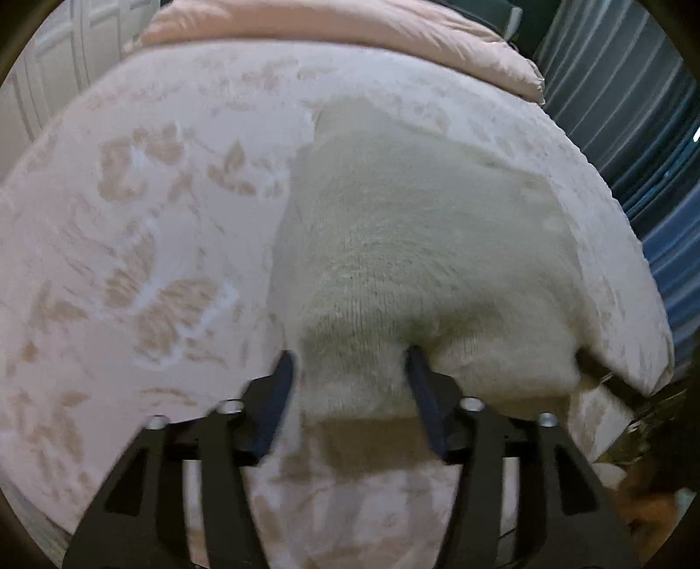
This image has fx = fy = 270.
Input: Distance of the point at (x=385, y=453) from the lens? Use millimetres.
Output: 134mm or so.
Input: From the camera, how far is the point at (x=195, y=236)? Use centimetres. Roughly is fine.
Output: The camera is 17cm from the point at (x=195, y=236).
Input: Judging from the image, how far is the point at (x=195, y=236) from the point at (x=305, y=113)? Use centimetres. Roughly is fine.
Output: ~21cm
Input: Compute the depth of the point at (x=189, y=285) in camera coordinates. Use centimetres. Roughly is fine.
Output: Estimated at 15cm.
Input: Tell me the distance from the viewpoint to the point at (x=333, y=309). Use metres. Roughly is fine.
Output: Depth: 0.11m.
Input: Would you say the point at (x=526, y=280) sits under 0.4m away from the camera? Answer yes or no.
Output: Yes
